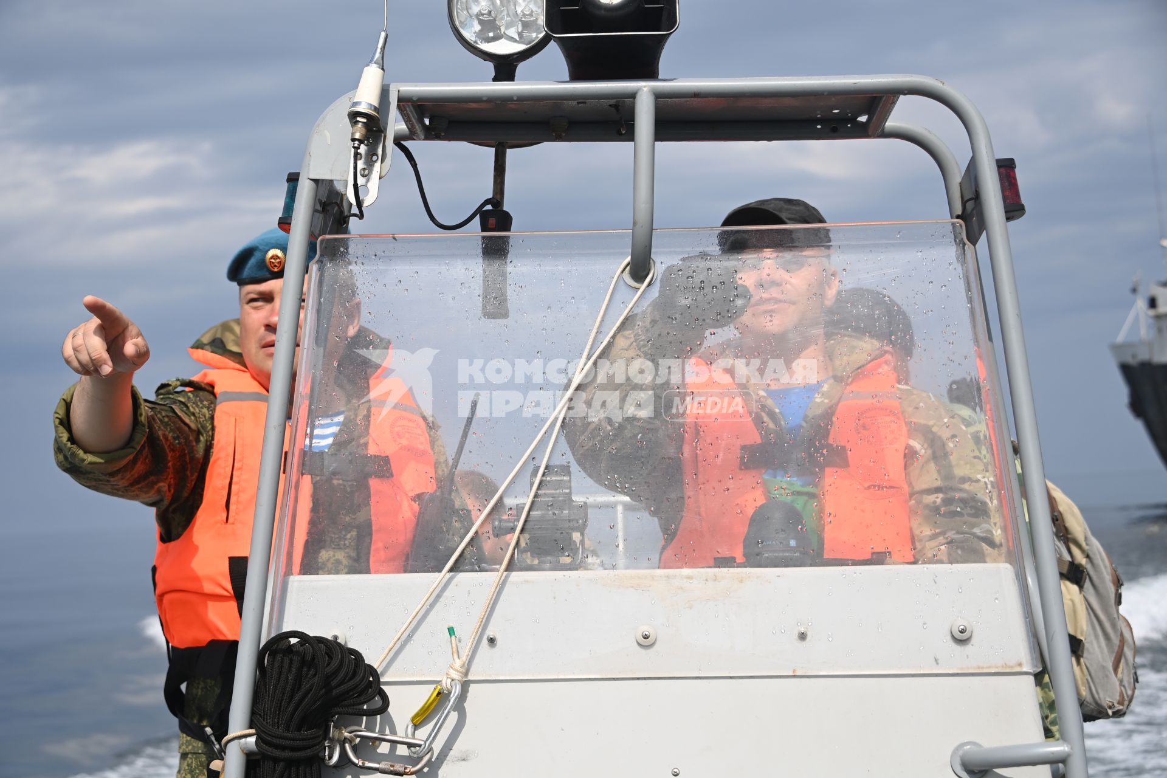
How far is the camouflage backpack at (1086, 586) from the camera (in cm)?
580.6
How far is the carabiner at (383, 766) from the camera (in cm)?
504.8
